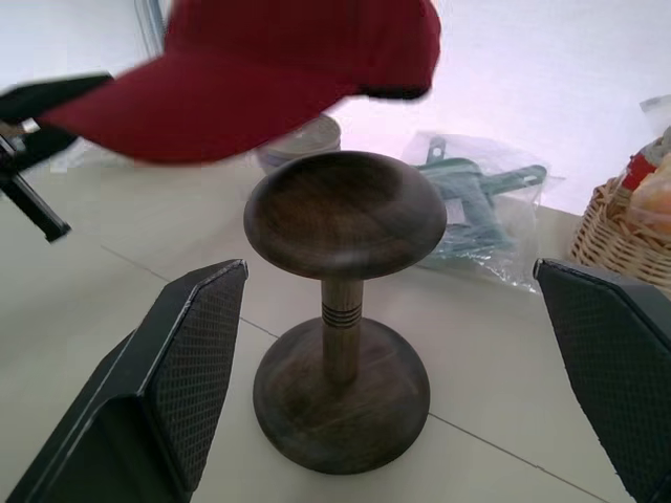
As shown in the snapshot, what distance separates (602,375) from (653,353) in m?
0.014

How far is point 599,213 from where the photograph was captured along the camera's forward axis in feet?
1.307

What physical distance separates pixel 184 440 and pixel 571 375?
7.7cm

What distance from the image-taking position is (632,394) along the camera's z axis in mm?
68

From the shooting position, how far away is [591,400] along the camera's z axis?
79mm

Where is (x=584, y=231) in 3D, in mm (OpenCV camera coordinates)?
(254, -19, 411)

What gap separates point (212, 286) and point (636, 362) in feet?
0.245

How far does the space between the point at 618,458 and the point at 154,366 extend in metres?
0.079

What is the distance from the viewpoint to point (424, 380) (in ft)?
1.034

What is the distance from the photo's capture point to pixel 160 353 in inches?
2.42

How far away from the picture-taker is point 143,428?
0.058m

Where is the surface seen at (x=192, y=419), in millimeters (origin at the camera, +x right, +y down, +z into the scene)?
(-23, 28, 68)

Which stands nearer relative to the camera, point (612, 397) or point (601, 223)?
point (612, 397)

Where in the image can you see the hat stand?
[342,215]

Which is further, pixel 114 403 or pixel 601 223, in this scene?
pixel 601 223

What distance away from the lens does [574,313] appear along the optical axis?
8.5 centimetres

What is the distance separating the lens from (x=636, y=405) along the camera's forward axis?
0.219 ft

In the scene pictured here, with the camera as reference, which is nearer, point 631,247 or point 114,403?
point 114,403
